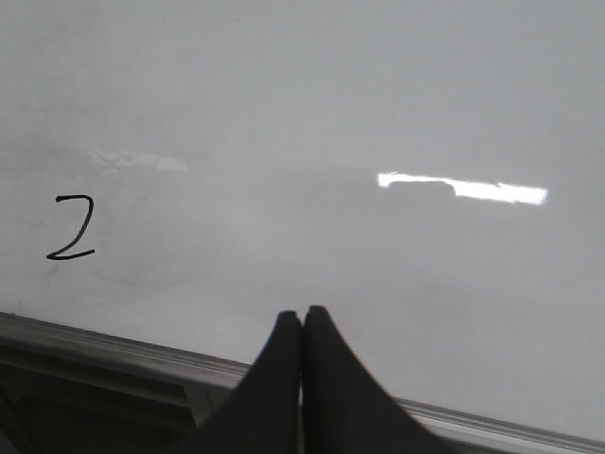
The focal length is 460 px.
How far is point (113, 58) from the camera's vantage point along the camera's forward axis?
1.064 ft

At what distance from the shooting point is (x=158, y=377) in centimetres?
33.9

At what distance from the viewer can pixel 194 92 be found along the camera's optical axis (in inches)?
12.29

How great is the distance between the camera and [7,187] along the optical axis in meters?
0.36

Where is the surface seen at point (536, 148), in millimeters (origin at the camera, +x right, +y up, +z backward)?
(129, 39, -262)

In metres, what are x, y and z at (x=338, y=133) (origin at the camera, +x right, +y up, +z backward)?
(0.020, 0.052, -0.289)

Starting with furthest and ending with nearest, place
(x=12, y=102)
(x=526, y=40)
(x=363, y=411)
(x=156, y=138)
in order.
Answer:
(x=12, y=102) → (x=156, y=138) → (x=526, y=40) → (x=363, y=411)

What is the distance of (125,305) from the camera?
346mm

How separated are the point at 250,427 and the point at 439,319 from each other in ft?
0.79

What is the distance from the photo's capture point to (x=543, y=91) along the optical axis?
0.845ft

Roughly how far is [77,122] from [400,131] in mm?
231

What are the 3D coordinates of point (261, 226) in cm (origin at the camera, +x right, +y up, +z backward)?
(-3.0, -0.6, -31.0)

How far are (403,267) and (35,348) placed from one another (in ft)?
0.96

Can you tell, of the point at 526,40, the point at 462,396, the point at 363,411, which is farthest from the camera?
the point at 462,396

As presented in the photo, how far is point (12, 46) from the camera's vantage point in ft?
1.13

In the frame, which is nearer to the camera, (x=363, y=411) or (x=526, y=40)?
(x=363, y=411)

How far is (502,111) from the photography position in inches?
10.40

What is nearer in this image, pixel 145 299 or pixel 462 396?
pixel 462 396

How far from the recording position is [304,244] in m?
0.30

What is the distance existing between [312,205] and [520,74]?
0.14m

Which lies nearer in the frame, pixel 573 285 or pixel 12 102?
pixel 573 285

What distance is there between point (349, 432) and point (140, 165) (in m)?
0.30

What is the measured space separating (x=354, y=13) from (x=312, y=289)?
17.4cm
